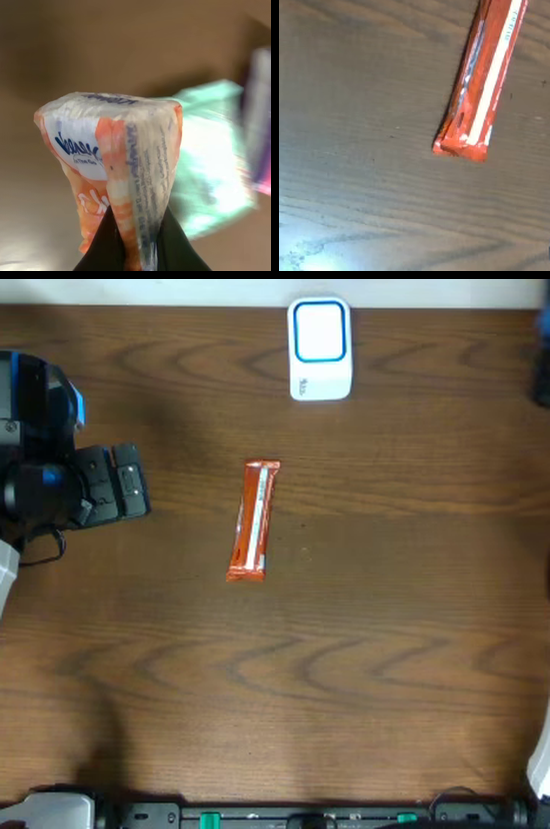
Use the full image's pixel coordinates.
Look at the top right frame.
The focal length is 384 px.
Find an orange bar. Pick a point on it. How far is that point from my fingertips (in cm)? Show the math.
Where the fingertips would meet: at (363, 234), depth ~ 9.5 cm
Orange bar: at (486, 63), depth ~ 34.4 cm
Ahead = object depth - fingertip depth = 34.4 - 9.5 = 24.9 cm
Right of the fingertips ~ 10.9 cm
Down from the fingertips ~ -6.6 cm
Straight-line distance = sqrt(ahead**2 + right**2 + down**2) = sqrt(24.9**2 + 10.9**2 + (-6.6)**2) = 28.0 cm
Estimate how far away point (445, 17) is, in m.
0.36
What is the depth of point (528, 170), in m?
0.38
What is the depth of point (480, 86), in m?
0.34
